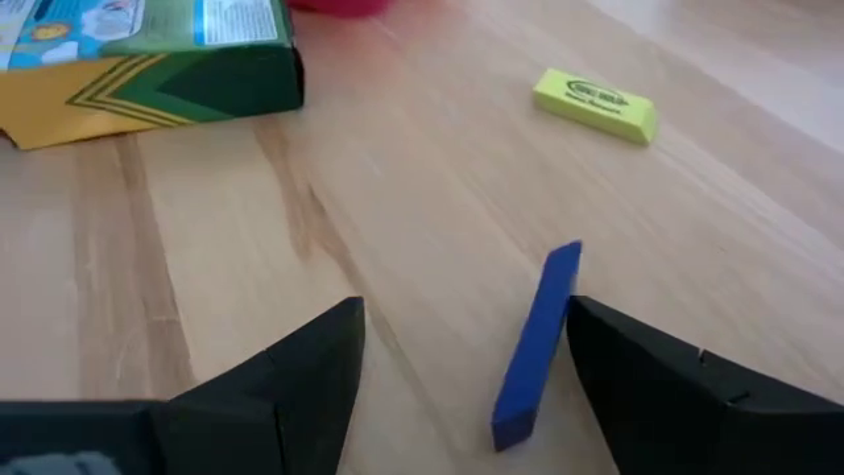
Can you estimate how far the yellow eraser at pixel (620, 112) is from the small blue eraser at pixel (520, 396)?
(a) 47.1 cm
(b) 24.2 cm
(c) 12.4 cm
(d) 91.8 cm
(c)

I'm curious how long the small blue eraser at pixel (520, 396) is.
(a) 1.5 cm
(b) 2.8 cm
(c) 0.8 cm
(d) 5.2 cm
(d)

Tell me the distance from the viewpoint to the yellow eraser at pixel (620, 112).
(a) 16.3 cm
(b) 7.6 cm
(a)

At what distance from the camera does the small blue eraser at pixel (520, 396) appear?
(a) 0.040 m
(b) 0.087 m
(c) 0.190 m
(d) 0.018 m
(b)

